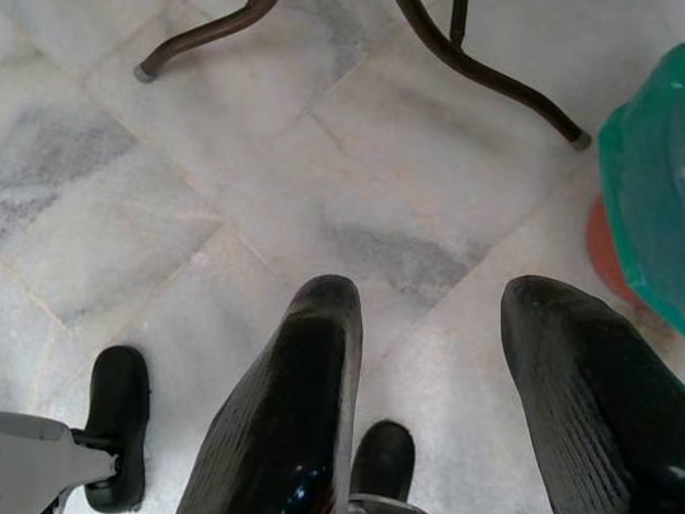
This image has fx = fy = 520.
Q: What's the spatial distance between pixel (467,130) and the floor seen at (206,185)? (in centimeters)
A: Looks like 37.5 cm.
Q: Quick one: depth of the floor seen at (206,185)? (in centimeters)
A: Somewhere near 72.5 cm.
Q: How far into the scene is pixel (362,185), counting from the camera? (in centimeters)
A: 71.4 cm, roughly.
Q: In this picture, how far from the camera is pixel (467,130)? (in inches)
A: About 28.5 in.
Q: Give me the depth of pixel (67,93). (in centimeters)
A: Its depth is about 77.3 cm.
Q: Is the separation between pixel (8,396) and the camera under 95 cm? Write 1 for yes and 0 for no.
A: 1
